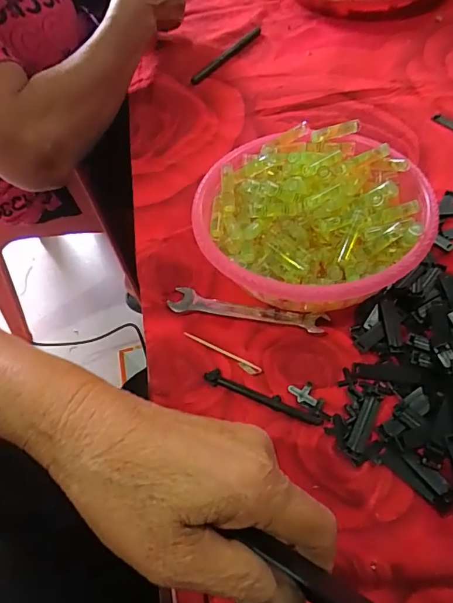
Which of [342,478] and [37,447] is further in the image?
[342,478]

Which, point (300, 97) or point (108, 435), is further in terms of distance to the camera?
point (300, 97)

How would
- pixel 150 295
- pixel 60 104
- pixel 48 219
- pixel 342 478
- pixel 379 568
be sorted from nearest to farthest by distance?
pixel 379 568, pixel 342 478, pixel 150 295, pixel 60 104, pixel 48 219

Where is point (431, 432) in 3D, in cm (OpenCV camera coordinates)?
(12.0, 7.7, 26.4)

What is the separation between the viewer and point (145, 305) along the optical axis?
0.34 metres

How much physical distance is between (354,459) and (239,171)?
228 mm

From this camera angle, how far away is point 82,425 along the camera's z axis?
19.0 cm

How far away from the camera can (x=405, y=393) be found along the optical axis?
286 millimetres

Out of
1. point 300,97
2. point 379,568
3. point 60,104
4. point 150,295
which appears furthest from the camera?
point 300,97

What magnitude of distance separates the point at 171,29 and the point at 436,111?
0.35 m

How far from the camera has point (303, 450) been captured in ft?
0.91

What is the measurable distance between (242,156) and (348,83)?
0.720ft

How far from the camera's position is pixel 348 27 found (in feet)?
1.86

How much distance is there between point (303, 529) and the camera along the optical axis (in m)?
0.19

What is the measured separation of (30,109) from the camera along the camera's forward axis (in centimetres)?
41.3

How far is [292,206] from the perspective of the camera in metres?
0.34

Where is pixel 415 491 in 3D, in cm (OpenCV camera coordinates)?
(10.7, 10.8, 25.8)

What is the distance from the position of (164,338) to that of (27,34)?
15.80 inches

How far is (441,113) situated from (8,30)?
46.2cm

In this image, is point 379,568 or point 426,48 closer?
point 379,568

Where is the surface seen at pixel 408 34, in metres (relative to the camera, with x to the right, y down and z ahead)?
(0.222, -0.326, 0.552)

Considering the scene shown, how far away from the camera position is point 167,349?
1.047 ft

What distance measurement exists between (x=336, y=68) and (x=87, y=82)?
0.913 ft
